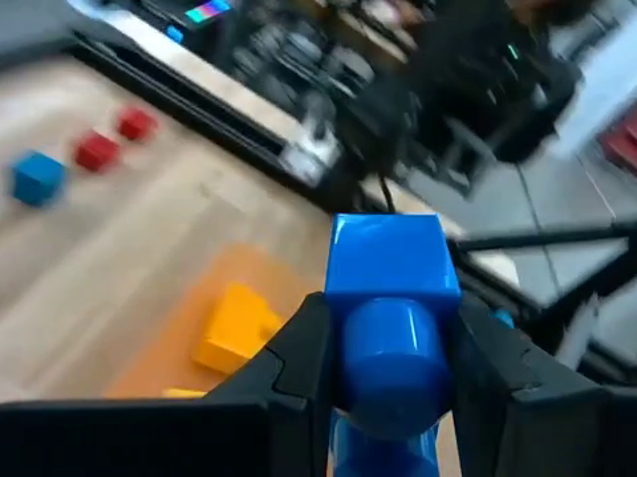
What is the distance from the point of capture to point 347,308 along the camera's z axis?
0.098 meters

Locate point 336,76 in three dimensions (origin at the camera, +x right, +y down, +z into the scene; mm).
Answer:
(107, -943, 2502)

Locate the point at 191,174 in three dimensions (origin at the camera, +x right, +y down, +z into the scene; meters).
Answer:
(-0.144, -0.073, 0.501)

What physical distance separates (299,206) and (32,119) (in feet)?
0.968

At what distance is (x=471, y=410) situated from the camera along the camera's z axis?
79 mm

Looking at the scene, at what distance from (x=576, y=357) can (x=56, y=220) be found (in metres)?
0.615

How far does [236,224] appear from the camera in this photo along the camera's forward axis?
48.0 centimetres

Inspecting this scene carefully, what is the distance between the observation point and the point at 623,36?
3975 millimetres

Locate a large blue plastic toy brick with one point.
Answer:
(389, 298)

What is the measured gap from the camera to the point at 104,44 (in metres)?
0.562

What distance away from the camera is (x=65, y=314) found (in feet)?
1.064

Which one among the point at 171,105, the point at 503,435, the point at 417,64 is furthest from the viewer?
the point at 171,105

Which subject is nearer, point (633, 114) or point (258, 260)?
point (258, 260)

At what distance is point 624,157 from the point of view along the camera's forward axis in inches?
178.50

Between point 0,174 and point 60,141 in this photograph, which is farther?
point 60,141

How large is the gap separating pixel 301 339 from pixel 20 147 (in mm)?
437

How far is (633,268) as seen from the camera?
519 mm

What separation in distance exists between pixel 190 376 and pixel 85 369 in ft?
0.235
